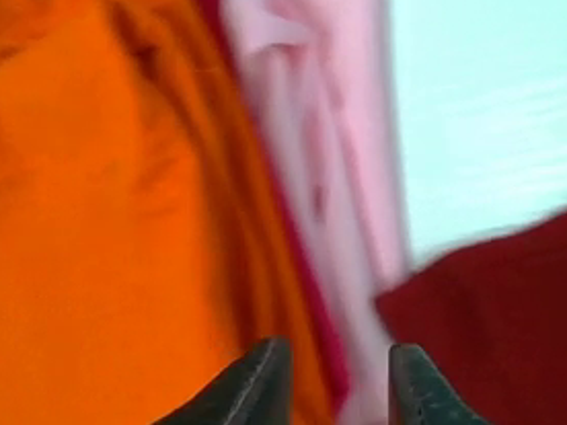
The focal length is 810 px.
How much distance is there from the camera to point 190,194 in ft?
0.729

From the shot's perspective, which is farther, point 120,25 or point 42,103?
point 42,103

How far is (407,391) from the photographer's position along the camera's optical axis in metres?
0.112

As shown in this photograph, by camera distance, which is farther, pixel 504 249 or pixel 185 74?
pixel 504 249

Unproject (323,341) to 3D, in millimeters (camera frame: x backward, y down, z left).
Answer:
(-250, 41, -13)

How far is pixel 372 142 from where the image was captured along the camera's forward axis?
0.862 ft

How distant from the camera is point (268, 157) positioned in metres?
0.255

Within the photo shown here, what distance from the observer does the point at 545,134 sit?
0.785 feet

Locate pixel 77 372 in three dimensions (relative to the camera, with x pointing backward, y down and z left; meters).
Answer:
(-0.263, 0.052, 0.066)

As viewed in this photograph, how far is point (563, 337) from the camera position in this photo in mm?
238

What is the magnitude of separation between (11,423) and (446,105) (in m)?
0.190

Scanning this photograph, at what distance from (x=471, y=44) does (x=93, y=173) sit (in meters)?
0.121

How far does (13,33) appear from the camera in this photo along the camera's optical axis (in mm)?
258

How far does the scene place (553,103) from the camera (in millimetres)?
237

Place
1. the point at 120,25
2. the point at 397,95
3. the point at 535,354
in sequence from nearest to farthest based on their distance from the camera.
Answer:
1. the point at 120,25
2. the point at 535,354
3. the point at 397,95

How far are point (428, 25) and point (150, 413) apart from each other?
14.7 cm

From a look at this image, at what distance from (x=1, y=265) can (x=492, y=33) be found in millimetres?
180

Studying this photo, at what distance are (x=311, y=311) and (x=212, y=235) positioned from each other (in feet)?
0.153

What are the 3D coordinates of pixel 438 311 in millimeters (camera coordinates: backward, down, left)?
(-257, 32, -51)

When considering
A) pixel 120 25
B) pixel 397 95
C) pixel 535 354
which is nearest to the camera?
pixel 120 25

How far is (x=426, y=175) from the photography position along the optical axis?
0.858ft

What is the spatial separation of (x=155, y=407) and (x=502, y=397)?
10.9 centimetres
